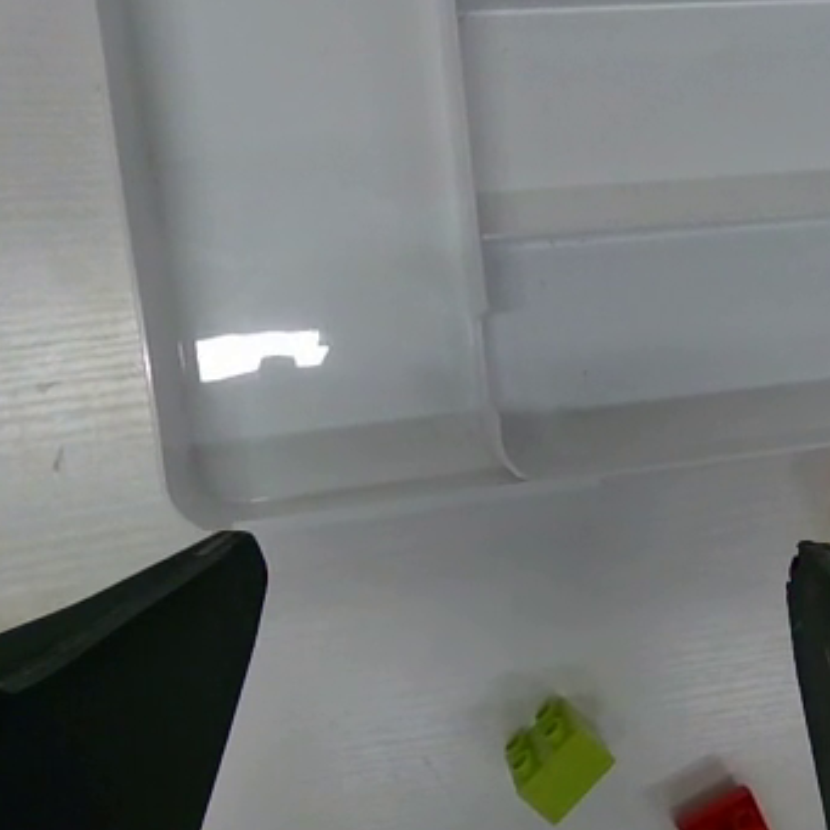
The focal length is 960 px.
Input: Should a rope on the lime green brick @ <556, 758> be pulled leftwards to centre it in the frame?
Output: Yes
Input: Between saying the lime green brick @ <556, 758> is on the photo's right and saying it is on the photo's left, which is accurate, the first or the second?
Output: The first
